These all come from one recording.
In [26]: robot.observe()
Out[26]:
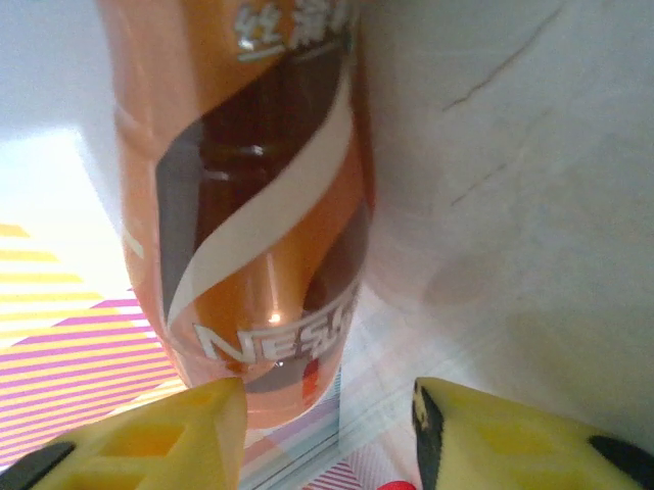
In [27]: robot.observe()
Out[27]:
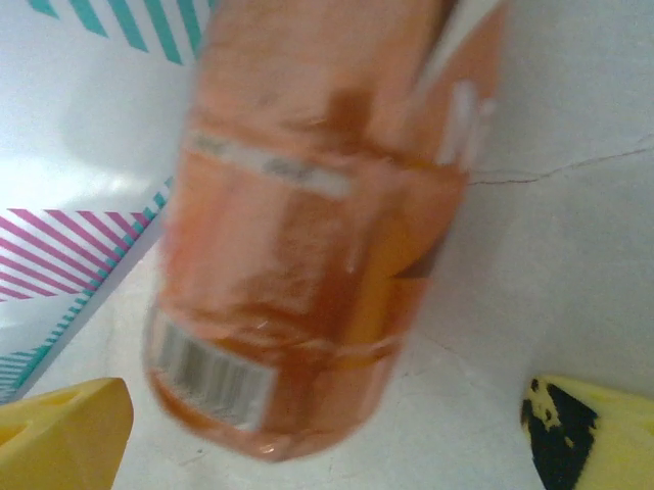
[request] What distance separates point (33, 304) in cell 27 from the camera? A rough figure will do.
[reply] 23cm.
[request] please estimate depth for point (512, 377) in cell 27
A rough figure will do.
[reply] 9cm.
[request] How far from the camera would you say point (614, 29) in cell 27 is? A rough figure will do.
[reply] 8cm.
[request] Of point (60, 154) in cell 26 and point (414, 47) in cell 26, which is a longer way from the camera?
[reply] Point (60, 154) in cell 26.
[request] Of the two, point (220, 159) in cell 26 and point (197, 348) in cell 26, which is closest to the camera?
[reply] Point (220, 159) in cell 26.
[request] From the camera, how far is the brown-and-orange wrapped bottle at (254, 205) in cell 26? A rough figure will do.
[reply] 7cm.
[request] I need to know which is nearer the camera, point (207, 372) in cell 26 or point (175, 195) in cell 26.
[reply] Point (175, 195) in cell 26.
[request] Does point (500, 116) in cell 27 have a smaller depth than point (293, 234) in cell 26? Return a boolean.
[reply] False
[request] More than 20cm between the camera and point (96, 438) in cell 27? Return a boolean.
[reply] False
